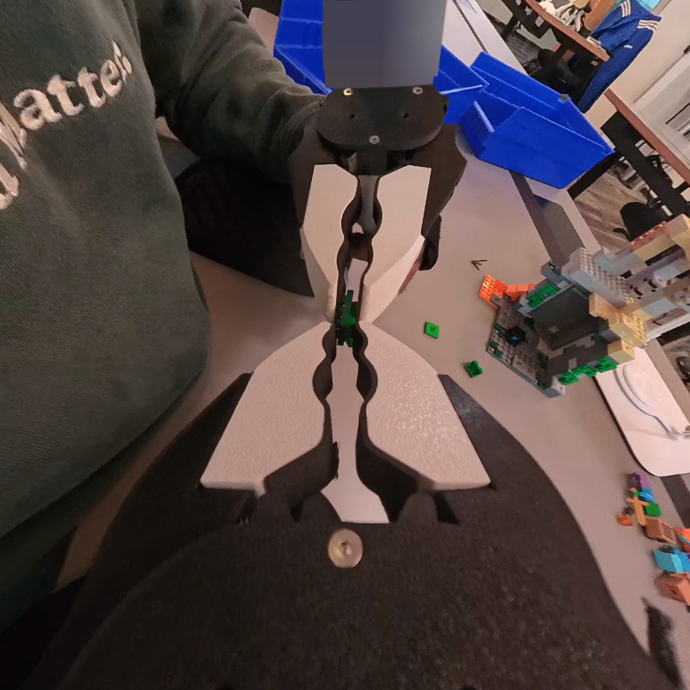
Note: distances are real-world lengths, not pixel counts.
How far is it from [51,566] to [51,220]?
0.171 meters

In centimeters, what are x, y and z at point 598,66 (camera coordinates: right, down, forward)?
(236.0, -259.8, 269.8)

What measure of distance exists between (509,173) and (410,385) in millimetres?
739

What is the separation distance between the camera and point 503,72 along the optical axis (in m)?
0.632

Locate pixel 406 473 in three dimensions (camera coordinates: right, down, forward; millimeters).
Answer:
(14, 29, 66)

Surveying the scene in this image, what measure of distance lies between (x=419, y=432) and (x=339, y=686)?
0.048 meters

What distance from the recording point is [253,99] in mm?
261

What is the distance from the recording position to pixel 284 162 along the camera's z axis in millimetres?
274

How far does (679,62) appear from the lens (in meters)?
3.312

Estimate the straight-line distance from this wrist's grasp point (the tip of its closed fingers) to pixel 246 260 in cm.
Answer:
16.3

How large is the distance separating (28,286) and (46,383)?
0.035 m

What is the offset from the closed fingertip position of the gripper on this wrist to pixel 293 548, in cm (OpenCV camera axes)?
(-0.9, 4.3, -9.5)

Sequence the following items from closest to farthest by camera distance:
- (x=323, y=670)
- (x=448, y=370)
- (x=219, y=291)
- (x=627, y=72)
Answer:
1. (x=323, y=670)
2. (x=219, y=291)
3. (x=448, y=370)
4. (x=627, y=72)

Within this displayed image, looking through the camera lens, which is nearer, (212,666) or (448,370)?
(212,666)

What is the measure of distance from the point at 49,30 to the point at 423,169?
15.3cm

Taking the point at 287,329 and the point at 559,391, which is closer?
the point at 287,329

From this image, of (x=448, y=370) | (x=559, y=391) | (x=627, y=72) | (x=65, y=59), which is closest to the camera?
(x=65, y=59)

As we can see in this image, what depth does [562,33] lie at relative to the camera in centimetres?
232.5

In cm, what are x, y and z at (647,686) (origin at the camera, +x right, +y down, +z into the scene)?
(4.1, 4.6, 3.9)

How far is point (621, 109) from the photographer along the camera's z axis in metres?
1.583

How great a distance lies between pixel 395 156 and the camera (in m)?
0.161

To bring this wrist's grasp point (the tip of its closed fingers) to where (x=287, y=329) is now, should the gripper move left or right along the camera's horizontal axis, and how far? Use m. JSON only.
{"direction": "left", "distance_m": 0.052}

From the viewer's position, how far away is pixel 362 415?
8.0 cm

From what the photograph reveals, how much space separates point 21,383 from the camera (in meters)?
0.098

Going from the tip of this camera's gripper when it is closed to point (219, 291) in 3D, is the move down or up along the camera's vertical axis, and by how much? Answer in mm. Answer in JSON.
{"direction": "up", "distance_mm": 38}

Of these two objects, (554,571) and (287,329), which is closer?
(554,571)

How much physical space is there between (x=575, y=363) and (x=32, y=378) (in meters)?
0.428
